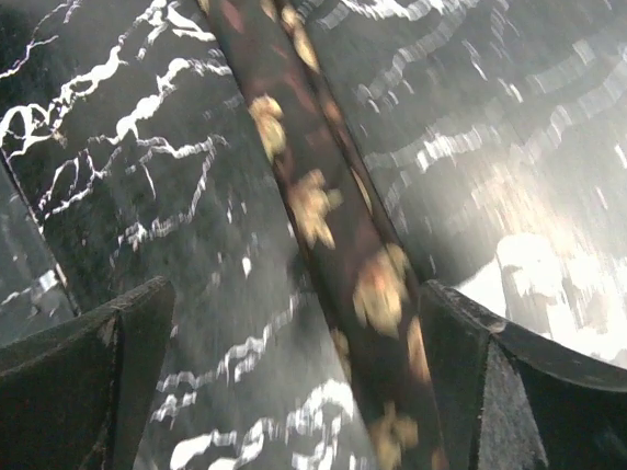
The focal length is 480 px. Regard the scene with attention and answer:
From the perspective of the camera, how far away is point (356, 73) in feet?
0.702

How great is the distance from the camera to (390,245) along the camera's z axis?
0.199 m

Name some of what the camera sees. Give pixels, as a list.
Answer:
- tie (334, 206)

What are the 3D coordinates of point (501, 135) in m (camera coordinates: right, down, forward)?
(0.079, -0.042, 0.197)

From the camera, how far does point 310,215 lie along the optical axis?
20.3 centimetres

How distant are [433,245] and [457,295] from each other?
8.1 cm

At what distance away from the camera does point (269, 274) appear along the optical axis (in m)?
0.225

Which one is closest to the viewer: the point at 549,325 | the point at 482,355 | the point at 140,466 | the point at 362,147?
the point at 482,355

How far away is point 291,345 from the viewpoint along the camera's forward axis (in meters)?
0.221

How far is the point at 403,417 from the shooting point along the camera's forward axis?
0.633ft

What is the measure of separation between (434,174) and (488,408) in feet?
0.423

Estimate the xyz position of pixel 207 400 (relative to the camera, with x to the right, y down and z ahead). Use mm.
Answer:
(-52, 81, 233)

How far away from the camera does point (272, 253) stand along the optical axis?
0.735 feet

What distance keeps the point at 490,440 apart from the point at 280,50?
7.02 inches

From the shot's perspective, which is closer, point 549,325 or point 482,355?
point 482,355

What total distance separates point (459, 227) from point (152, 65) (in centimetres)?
17.2

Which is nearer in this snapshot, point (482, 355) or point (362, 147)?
point (482, 355)

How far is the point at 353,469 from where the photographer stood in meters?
0.213
